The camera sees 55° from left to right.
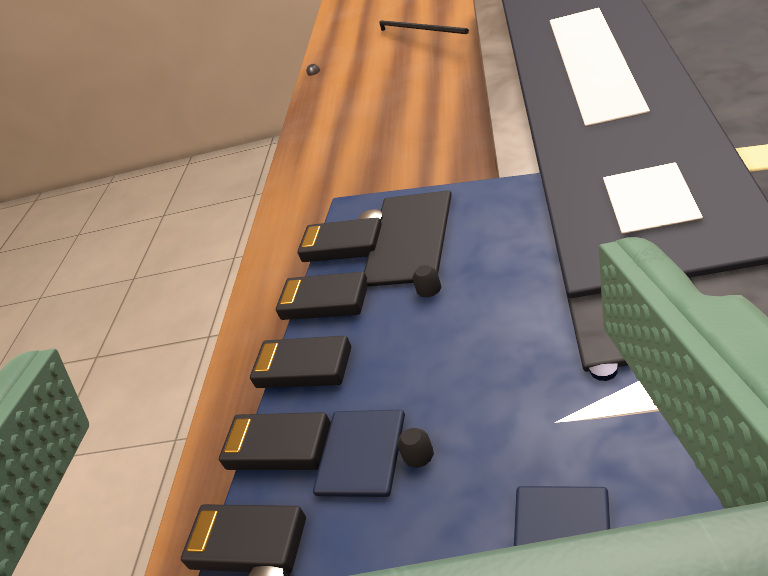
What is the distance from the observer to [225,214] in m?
2.13

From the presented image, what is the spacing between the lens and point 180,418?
1.54m

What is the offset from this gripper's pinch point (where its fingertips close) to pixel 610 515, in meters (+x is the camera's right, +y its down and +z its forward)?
(0.108, 0.088, 0.163)

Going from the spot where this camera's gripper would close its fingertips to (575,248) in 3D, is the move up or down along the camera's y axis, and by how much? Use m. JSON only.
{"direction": "up", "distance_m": 0.033}

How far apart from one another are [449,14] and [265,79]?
156.0cm

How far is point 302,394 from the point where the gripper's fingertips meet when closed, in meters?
0.27

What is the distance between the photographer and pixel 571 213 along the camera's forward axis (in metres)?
0.46

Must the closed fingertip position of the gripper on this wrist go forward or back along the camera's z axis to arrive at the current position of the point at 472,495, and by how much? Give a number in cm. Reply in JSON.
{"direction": "forward", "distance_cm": 18.8}

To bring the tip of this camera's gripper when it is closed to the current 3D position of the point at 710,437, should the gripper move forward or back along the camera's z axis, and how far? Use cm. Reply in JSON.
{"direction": "back", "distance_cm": 4.8}

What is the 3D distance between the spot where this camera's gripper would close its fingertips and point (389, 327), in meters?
0.28

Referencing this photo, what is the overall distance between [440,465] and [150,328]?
1.57m

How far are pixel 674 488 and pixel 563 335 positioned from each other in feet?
0.34

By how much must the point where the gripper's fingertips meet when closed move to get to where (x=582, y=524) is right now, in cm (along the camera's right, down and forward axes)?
(9.4, 9.0, 15.9)

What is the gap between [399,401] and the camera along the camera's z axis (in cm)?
39.3

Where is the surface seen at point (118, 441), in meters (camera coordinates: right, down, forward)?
(-0.557, 0.322, 1.536)

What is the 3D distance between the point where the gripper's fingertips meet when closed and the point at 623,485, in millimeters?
221

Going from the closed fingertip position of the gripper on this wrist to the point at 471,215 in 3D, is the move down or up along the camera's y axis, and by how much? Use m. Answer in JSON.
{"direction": "up", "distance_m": 0.059}

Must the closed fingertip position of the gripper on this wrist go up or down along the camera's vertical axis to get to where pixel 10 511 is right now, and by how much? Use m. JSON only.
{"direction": "down", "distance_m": 0.027}

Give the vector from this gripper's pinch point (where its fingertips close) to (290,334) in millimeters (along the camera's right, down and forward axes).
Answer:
(-48, 19, 303)

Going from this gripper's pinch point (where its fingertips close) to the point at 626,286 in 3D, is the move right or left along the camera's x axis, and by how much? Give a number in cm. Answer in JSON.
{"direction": "right", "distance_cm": 5.4}
